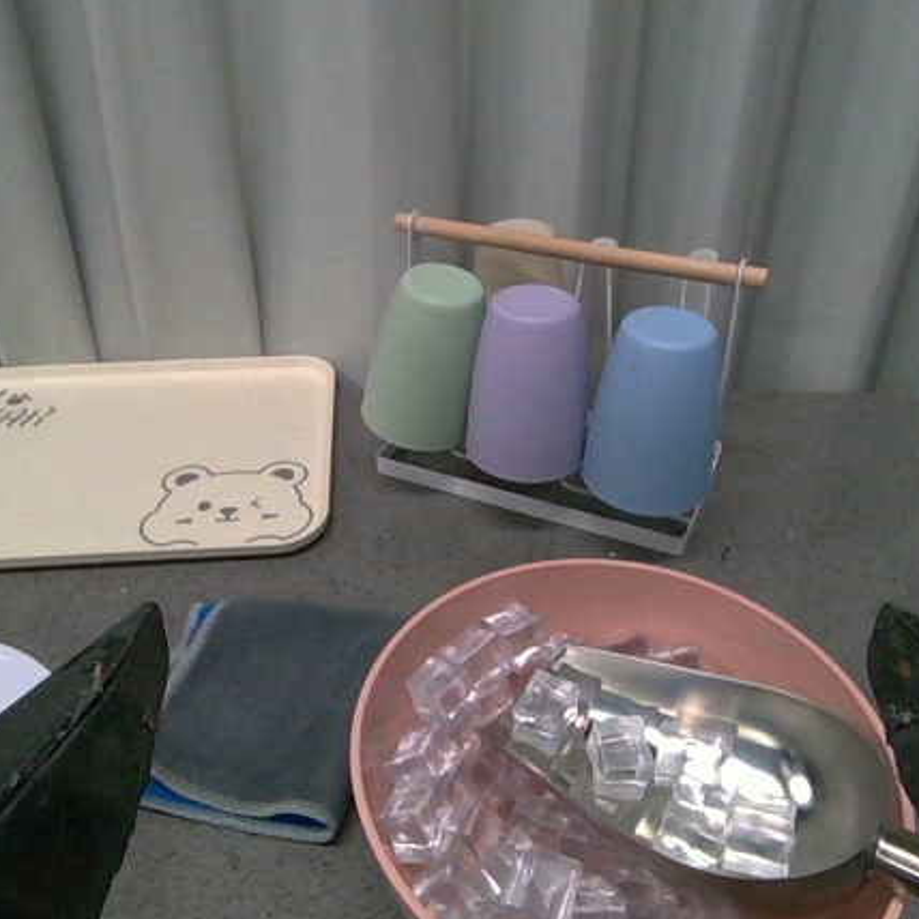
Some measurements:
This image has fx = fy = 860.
Q1. remaining fingertip advance to the metal scoop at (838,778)? No need to be exact.
A1. The gripper's remaining advance to be level with the metal scoop is 12 centimeters.

Q2. In a straight line, how far is the pink bowl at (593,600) from the fingertips? No need to be exact.
A2. From the fingertips, the distance to the pink bowl comes to 31 centimeters.

Q3. Self-check: in my camera frame, up or down to aim at the metal scoop?
A3. In the camera picture, the vertical way to aim at the metal scoop is down.

Q4. The metal scoop, left of the hand or right of it?
A4. Measured against the claw, the metal scoop lies right.

